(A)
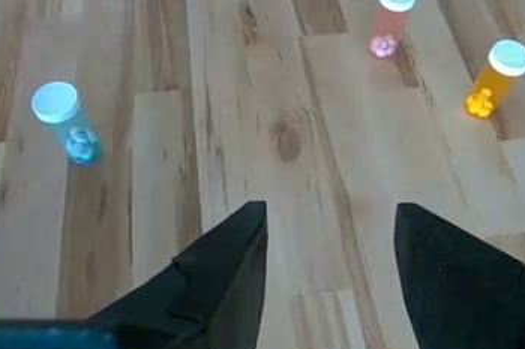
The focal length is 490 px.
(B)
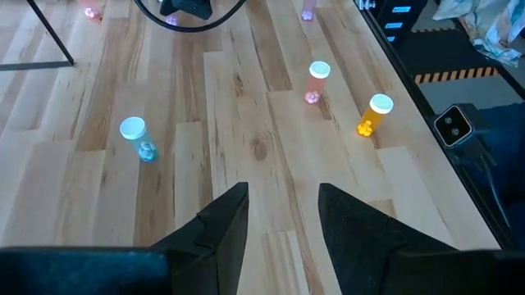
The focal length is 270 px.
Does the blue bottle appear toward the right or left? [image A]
left
